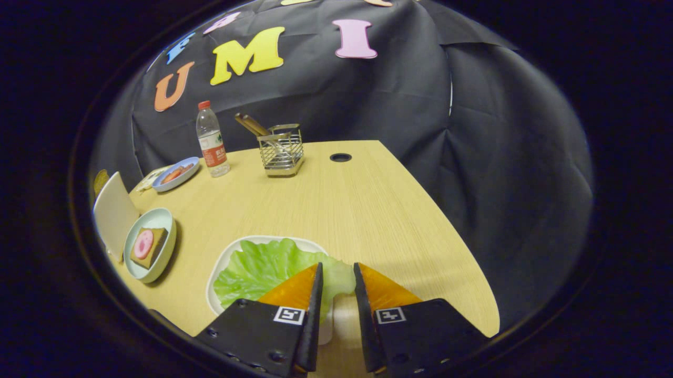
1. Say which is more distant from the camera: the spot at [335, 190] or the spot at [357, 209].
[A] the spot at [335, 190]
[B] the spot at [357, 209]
[A]
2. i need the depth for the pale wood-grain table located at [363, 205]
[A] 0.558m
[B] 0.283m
[B]
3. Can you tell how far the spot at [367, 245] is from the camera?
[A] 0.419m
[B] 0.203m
[B]
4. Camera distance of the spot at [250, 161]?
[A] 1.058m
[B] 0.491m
[B]
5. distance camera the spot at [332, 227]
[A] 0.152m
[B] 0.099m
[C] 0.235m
[C]
